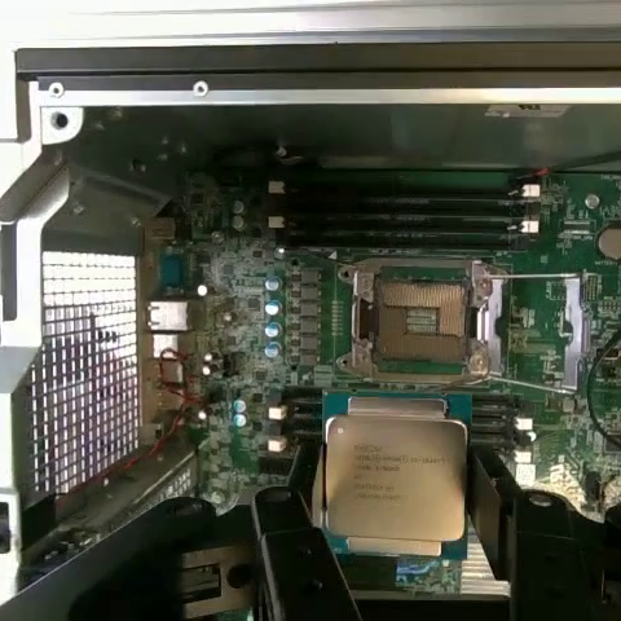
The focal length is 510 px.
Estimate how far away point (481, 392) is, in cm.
32.0
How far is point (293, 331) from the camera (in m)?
0.327
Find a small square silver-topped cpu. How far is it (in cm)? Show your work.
Location: (393, 471)
Endpoints: (393, 539), (397, 419)
Apparent span = √((397 - 393)² + (539 - 419)²) = 120 px
Physical span ≈ 3.4 cm
Depth = focal length · physical span / apparent span = 510 · 3.4 / 120 = 14.4 cm
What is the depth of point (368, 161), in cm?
30.3
